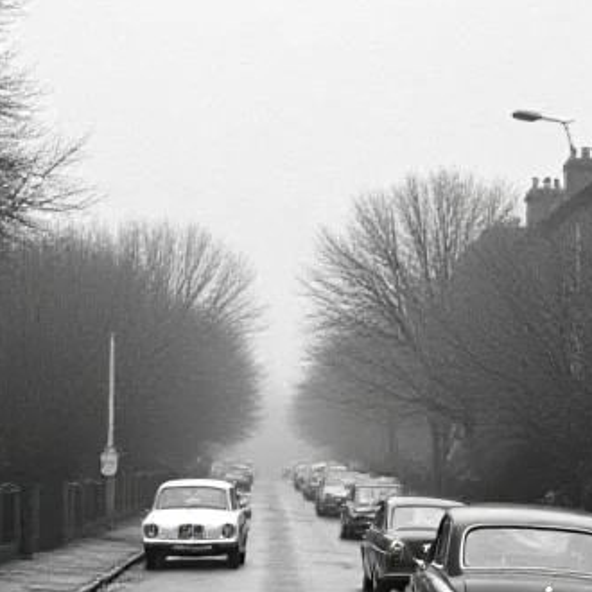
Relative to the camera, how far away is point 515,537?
15.3 metres

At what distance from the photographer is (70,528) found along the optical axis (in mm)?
46521

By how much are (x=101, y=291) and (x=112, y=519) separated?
10289mm

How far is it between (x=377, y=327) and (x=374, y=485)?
18.4 metres

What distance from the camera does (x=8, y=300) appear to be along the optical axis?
52.3 m

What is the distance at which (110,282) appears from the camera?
66168 millimetres

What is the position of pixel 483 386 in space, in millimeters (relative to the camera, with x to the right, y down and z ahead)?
(3607, 1739, 37383)

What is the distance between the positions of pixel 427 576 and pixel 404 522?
37.1 feet

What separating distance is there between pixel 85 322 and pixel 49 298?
2.35 meters

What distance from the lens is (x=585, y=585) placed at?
1454 centimetres

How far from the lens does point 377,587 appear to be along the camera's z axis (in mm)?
26287

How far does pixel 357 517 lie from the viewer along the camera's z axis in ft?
156

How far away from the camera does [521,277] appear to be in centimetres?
3513

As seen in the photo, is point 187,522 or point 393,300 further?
point 393,300

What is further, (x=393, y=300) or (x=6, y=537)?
(x=393, y=300)

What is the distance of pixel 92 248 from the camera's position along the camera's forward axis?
72.9 meters

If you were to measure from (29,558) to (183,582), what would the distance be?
621 cm

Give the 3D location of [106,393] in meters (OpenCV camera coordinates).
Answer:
(-6.01, 3.10, 62.09)

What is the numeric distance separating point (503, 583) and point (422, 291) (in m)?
50.8

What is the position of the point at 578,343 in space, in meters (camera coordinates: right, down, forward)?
(4.57, 0.77, 31.35)
